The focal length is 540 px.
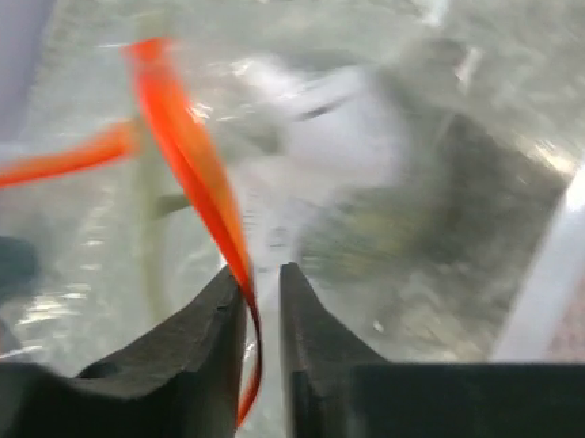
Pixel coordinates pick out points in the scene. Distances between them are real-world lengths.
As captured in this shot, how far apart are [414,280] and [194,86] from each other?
0.235 m

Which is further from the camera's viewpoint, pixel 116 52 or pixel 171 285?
pixel 116 52

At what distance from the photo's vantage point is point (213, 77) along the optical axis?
0.425 metres

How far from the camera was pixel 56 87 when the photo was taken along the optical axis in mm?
586

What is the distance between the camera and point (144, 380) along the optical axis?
0.068 meters

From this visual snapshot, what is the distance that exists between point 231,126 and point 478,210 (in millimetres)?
192

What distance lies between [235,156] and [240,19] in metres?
0.113

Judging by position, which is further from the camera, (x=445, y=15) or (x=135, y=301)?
(x=135, y=301)

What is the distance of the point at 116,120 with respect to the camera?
0.512 meters

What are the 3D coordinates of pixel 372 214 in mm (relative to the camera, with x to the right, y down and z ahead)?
(50, -3, 339)

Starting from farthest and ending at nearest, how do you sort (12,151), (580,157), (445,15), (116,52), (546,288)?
(12,151)
(116,52)
(445,15)
(580,157)
(546,288)

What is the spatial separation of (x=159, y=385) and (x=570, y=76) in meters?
0.279

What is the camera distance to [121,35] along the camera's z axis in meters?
0.514

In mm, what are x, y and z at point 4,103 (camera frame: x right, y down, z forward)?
(-353, -141, 639)

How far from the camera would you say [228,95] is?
0.411 metres

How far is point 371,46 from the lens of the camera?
1.130ft

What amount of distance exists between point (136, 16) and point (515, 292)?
0.414m

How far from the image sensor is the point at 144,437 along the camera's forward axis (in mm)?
51

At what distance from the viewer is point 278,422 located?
37.8 cm

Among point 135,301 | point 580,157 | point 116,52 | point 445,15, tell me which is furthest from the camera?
point 116,52

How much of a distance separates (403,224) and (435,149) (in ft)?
0.158

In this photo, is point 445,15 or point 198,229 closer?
point 445,15

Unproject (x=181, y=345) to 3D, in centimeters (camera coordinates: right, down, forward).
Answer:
(-1.8, 2.1, 8.7)
